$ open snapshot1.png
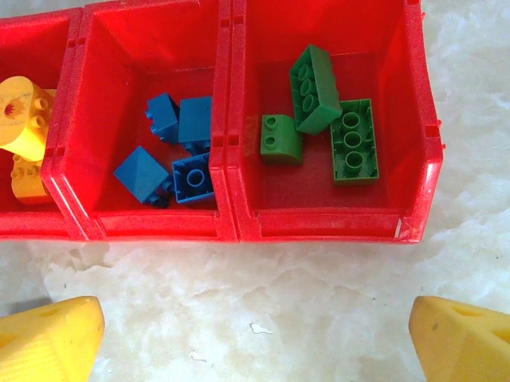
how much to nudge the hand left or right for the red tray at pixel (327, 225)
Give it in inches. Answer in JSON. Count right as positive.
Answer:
{"right_in": 1.9}
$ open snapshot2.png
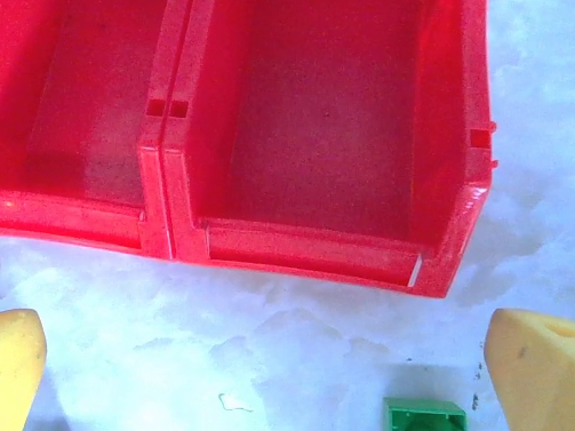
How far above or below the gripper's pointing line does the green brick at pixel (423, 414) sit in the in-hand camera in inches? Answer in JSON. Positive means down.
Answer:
{"down_in": 4.3}
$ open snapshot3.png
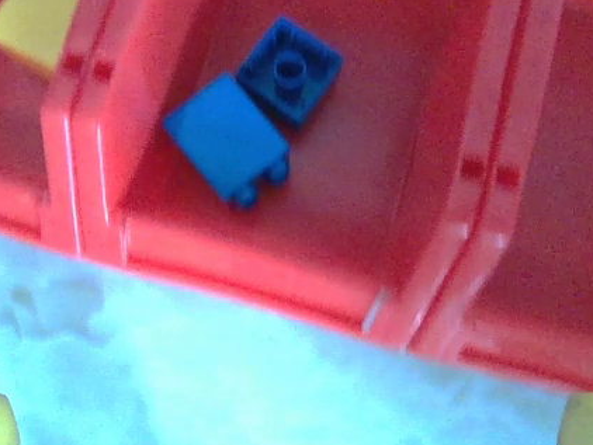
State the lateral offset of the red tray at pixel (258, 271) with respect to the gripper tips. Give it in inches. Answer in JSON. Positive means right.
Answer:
{"right_in": -0.4}
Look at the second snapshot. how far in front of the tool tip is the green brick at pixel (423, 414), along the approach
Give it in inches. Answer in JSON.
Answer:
{"value_in": 2.2}
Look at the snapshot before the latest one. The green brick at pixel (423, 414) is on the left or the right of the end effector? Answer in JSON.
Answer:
{"value": "right"}
